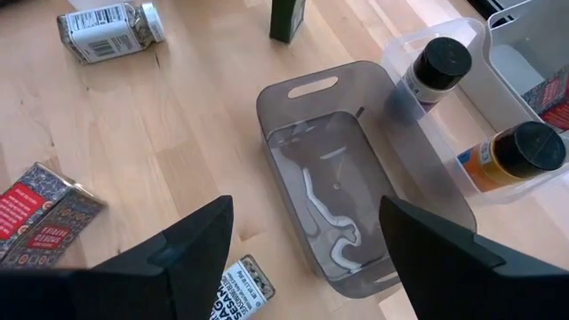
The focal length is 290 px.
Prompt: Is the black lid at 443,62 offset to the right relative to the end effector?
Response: yep

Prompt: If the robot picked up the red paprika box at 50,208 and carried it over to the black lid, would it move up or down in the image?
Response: up

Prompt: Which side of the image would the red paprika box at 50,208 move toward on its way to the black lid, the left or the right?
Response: right

